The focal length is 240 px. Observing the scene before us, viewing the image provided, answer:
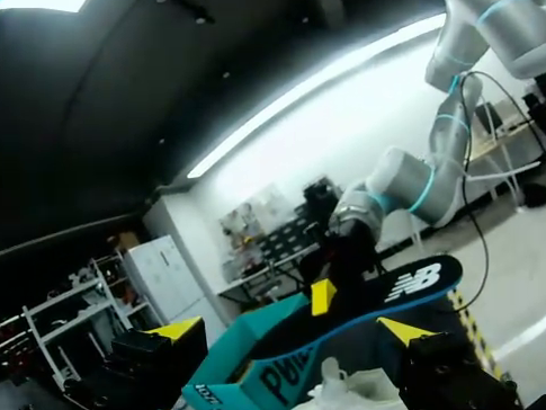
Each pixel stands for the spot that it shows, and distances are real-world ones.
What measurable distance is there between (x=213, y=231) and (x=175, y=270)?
1.038m

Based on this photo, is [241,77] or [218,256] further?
[218,256]

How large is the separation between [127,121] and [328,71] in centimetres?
260.1

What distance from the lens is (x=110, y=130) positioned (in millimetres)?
2488

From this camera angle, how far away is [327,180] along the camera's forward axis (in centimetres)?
278.1

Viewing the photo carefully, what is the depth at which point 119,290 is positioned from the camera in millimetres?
2569

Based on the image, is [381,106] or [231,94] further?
[231,94]

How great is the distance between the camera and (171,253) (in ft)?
10.932

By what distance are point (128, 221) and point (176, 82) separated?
8.226 ft

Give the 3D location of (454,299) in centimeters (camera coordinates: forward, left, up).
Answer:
(129.8, -135.9, -67.5)

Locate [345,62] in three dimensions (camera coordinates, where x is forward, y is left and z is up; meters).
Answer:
(2.437, -0.828, 1.767)

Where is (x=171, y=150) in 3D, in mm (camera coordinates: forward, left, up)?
(3599, 1664, 922)

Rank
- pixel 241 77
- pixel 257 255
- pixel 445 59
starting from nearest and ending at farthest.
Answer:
pixel 445 59
pixel 241 77
pixel 257 255

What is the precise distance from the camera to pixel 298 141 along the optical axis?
10.517 feet

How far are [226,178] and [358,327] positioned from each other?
3449 millimetres

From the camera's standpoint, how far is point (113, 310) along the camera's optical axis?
2.346 metres

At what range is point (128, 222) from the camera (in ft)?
12.083

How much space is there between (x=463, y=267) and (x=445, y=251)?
0.497 metres

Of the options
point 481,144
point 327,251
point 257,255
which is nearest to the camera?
point 327,251

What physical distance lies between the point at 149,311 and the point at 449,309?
327.5cm

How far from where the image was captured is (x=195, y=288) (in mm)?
3337

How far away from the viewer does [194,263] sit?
3463 millimetres

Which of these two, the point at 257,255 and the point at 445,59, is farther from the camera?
the point at 257,255
